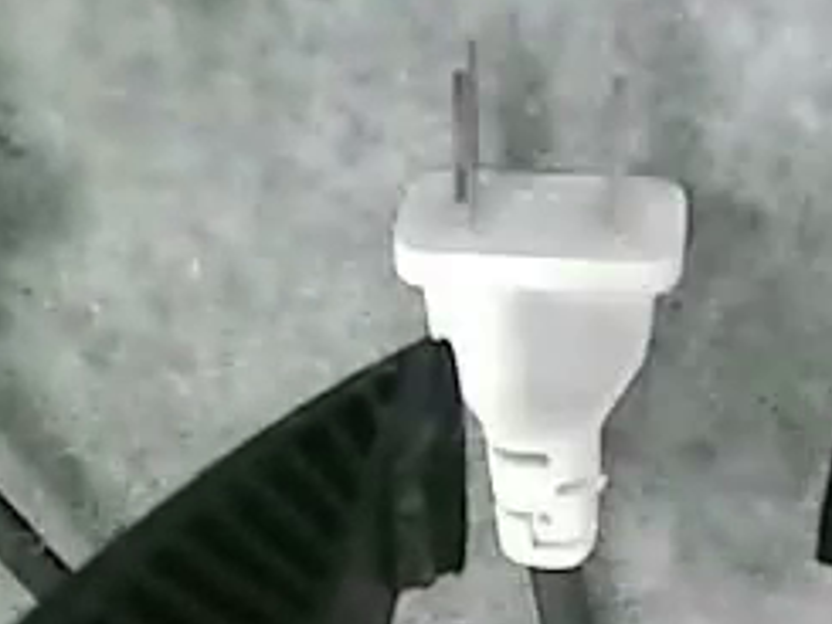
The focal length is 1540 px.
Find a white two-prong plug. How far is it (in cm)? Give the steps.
Pixel: (541, 269)
Endpoints: (415, 287), (645, 360)
Size in pixels = sqrt((645 - 415)^2 + (360 - 287)^2) = 241 px
Physical size ≈ 2.2 cm
Distance from the camera = focal length * physical size / size in pixels = 1540 * 2.2 / 241 = 14.1 cm
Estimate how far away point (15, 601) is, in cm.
16.7
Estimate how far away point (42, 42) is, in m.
0.137
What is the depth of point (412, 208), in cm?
14.1
